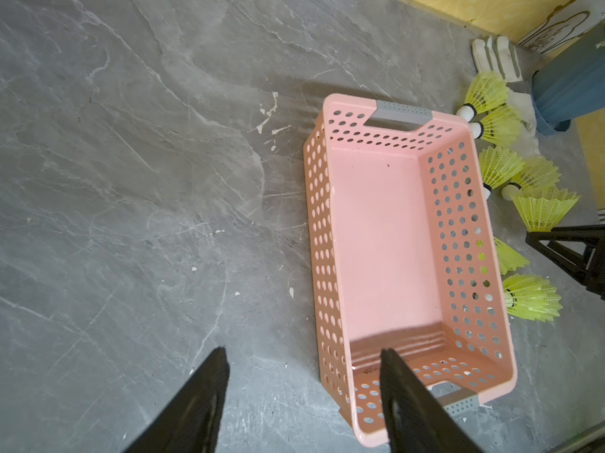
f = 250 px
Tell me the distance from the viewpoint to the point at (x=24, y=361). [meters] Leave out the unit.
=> 0.201
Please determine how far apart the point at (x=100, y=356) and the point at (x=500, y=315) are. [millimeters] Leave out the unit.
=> 409
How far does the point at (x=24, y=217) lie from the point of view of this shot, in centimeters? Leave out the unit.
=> 21.3
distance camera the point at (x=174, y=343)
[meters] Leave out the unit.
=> 0.240
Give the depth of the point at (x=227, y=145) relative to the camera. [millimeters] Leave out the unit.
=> 286
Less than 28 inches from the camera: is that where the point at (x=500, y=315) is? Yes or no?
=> Yes.
